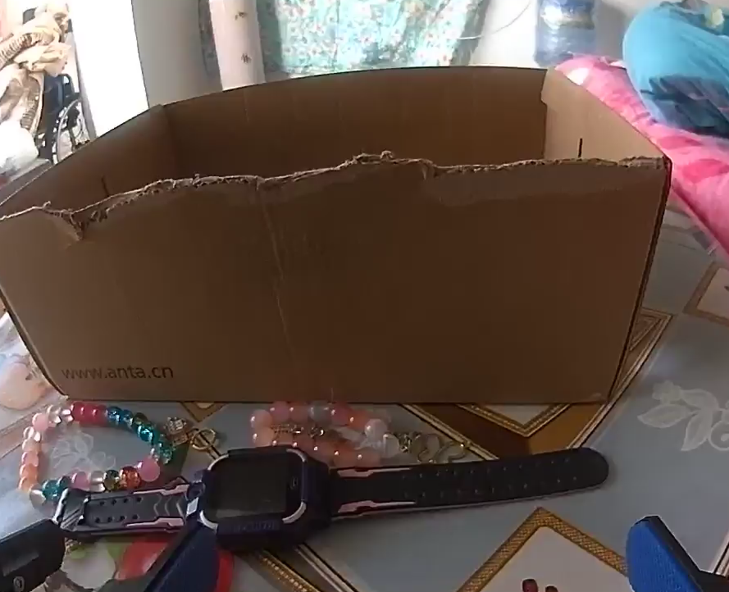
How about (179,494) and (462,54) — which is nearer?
(179,494)

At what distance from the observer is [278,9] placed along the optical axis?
198.1cm

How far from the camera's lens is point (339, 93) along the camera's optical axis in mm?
365

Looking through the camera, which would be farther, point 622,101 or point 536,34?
point 536,34

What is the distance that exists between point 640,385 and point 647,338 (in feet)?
0.12

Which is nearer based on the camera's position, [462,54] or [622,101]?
[622,101]

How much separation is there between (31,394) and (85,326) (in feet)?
0.29

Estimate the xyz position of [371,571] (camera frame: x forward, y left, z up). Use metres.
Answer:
(0.152, 0.000, -0.092)

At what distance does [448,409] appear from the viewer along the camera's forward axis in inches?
8.32

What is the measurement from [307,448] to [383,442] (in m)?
0.03

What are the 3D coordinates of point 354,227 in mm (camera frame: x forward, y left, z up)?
(168, 3, 23)

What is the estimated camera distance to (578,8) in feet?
5.31

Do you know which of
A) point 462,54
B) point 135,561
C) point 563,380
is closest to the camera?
point 135,561

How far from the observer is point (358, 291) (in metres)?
0.18

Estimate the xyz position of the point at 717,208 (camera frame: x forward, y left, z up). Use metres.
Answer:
(0.337, -0.284, 0.086)

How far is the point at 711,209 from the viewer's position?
0.34m

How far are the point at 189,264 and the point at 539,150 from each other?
268mm

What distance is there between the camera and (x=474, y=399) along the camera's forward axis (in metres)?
0.21

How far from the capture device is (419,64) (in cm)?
205.9

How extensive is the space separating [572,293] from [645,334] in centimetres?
9.1

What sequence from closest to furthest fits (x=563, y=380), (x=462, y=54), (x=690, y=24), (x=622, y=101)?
(x=563, y=380)
(x=690, y=24)
(x=622, y=101)
(x=462, y=54)

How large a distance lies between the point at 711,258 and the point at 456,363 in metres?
0.20

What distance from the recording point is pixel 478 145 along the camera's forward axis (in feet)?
1.20
